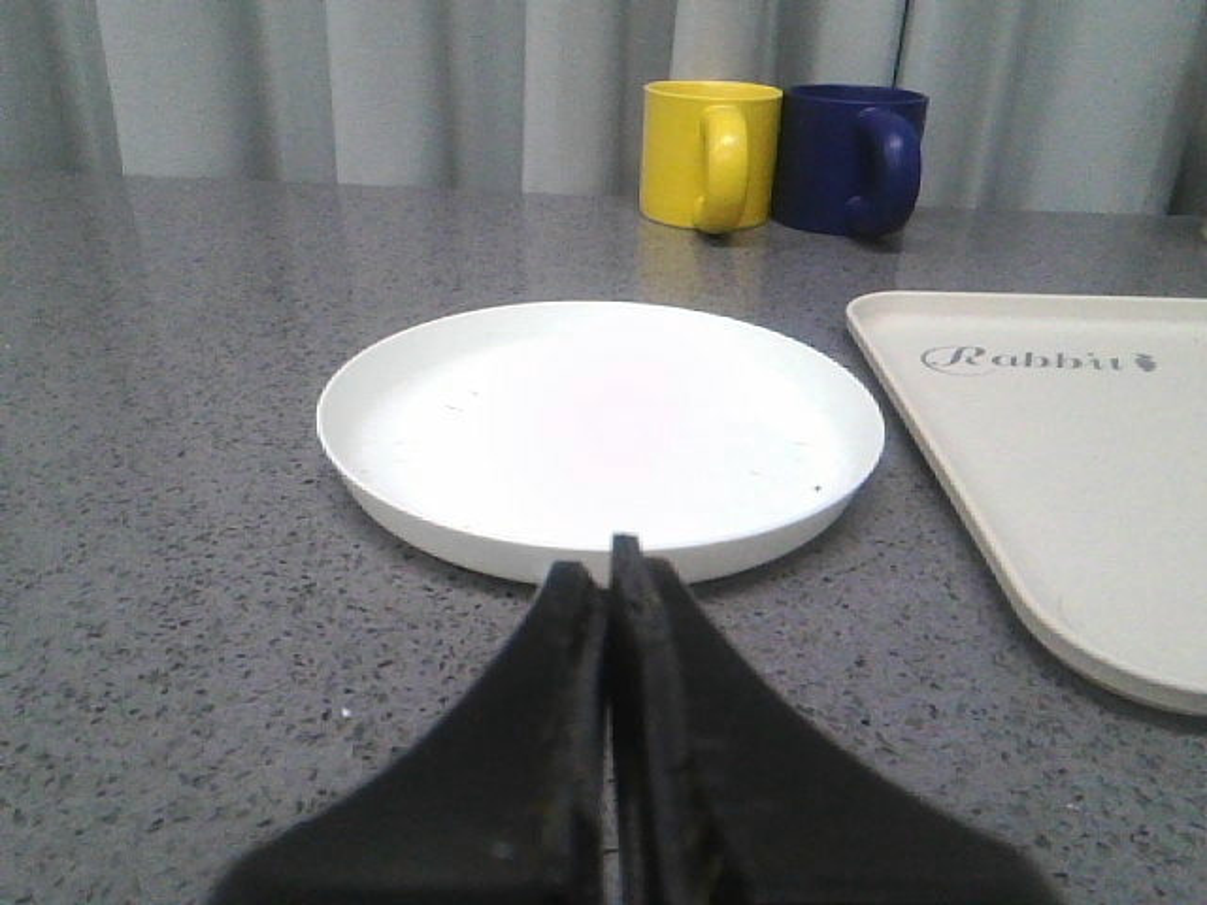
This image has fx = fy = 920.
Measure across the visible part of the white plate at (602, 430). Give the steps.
Physical size: about 17.1 cm
Edges: (319, 443), (883, 443)
Size in the image = 883 - 319 = 564 px
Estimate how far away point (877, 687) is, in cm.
21.5
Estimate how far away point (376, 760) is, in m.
0.191
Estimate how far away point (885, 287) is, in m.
0.487
